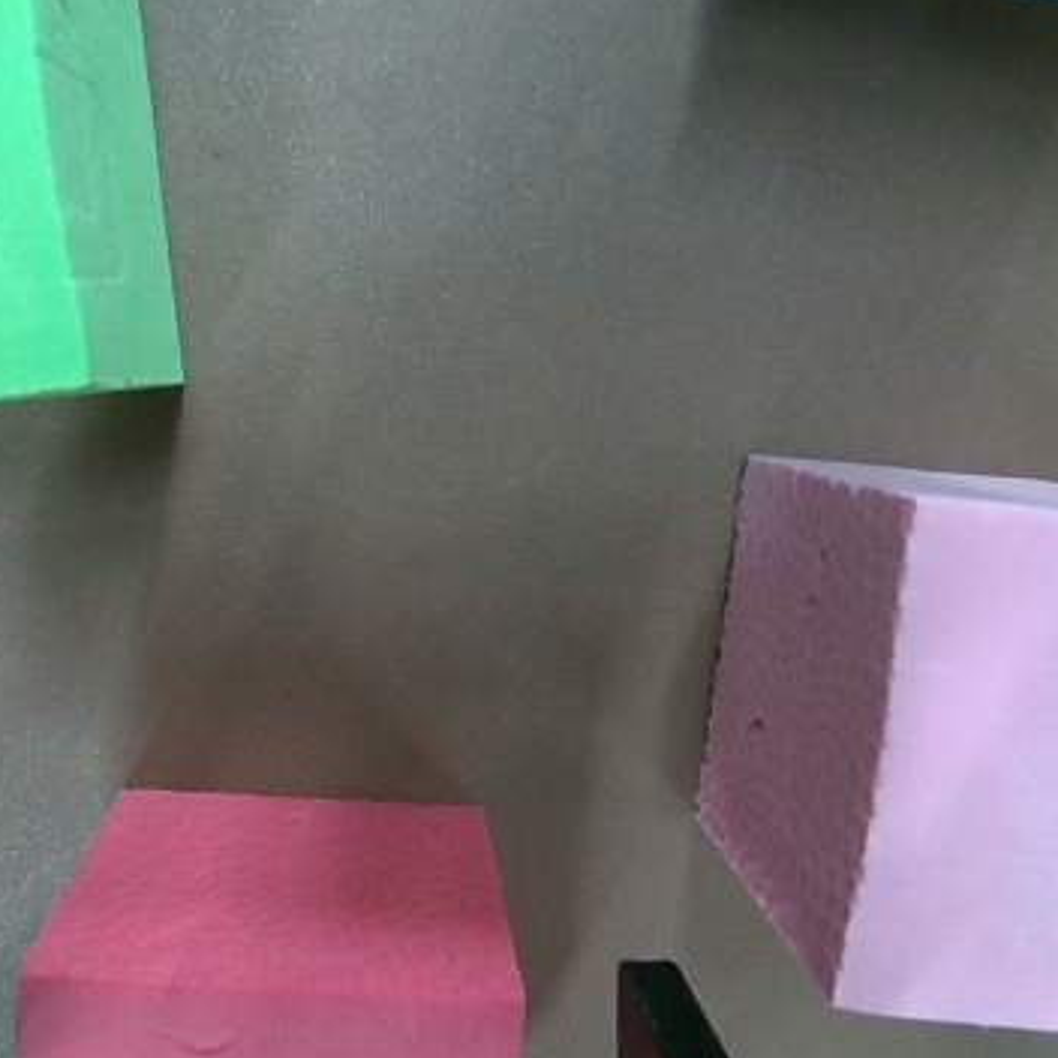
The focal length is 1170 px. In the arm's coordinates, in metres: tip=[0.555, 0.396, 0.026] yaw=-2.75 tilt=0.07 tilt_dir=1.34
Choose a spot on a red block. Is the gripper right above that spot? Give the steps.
Red block: pixel (278, 1014)
Spot straight below the gripper: (294, 990)
Error right in the image ≈ 0.001 m
Error up in the image ≈ 0.016 m, ignoring height (the point only appears below the landing spot because of the viewpoint)
Image right, in the arm's axes = (cos(yaw), sin(yaw)) = (cos(-2.75), sin(-2.75)) = (-0.924, -0.382)
Image up, in the arm's axes = (-sin(yaw), cos(yaw)) = (0.382, -0.924)
Move = error right × image right + error up × image up = 0.001 × (-0.924, -0.382) + 0.016 × (0.382, -0.924) = (0.005, -0.015) m
Target = tip + move = (0.555, 0.396) + (0.005, -0.015) = (0.560, 0.381) m
Distance to move = √(0.005² + (-0.015)²) = 0.016 m
Lined up (within 0.02 m)? 0.016 < 0.02, so yes
